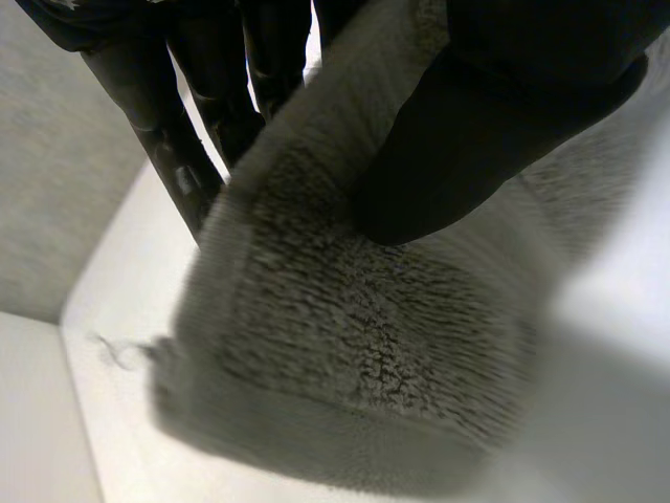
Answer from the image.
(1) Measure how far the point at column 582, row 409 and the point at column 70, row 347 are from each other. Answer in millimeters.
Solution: 649 millimeters
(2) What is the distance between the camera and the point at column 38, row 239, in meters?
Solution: Maybe 0.636 meters.
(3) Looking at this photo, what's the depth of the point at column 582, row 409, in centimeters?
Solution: Roughly 18.9 centimeters.
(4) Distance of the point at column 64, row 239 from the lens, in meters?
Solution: It's 0.658 meters away.
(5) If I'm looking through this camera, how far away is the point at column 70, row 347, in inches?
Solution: I'd say 23.4 inches.
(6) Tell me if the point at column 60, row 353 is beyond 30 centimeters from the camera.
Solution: yep
